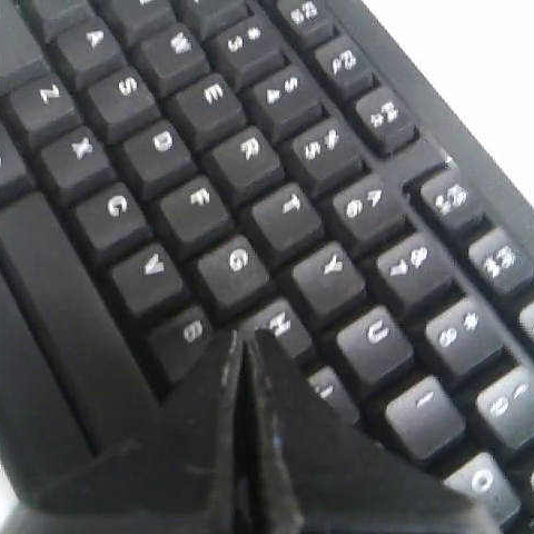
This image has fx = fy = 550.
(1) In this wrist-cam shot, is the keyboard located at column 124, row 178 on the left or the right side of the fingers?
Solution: Left
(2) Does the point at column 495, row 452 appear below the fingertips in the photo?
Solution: Yes
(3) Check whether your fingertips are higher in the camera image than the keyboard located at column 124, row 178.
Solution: No
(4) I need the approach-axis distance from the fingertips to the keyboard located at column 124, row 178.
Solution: 4.0 centimetres
